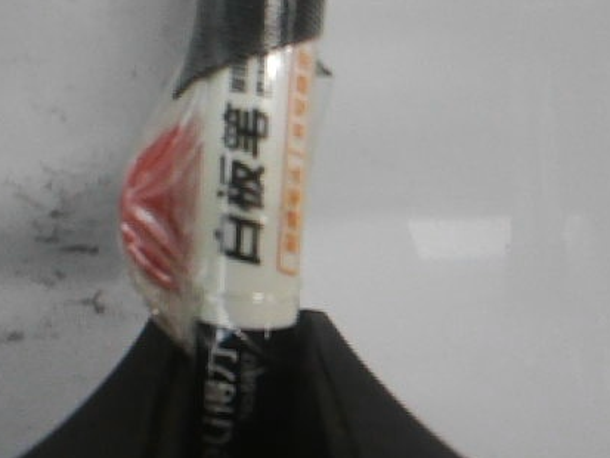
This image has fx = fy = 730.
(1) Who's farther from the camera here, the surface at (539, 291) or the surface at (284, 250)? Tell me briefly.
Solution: That's the surface at (539, 291).
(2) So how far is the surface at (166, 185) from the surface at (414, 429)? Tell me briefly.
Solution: They're about 0.047 metres apart.
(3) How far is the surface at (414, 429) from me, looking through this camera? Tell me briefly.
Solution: 0.081 metres from the camera.
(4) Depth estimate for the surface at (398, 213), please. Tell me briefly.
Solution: The surface at (398, 213) sits about 0.171 metres away.
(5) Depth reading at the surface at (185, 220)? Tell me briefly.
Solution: 0.101 metres from the camera.
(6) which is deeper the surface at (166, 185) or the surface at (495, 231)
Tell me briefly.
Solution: The surface at (495, 231) sits farther back.
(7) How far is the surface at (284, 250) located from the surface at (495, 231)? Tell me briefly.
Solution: Roughly 0.091 metres in a straight line.
